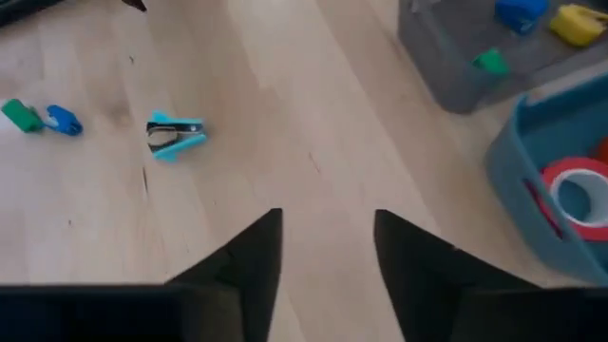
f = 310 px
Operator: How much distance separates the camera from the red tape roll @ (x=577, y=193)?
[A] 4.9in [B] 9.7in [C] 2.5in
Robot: [B] 9.7in
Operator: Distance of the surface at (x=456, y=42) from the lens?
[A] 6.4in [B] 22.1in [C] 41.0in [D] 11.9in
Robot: [D] 11.9in
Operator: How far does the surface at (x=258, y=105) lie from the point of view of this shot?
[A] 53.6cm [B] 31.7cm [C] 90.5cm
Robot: [B] 31.7cm
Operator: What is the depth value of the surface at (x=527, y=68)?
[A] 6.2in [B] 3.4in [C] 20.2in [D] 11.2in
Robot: [D] 11.2in
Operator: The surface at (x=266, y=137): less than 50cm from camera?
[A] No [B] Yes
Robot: [B] Yes
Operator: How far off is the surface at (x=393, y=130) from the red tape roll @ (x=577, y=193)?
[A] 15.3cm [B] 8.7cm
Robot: [A] 15.3cm
